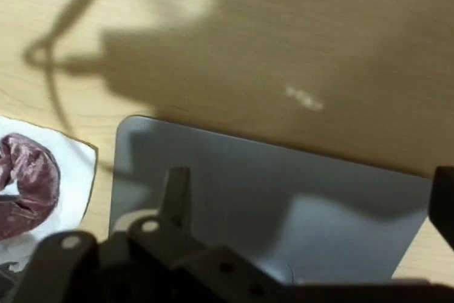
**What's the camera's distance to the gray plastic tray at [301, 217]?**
The range from the camera to the gray plastic tray at [301, 217] is 0.355 m.

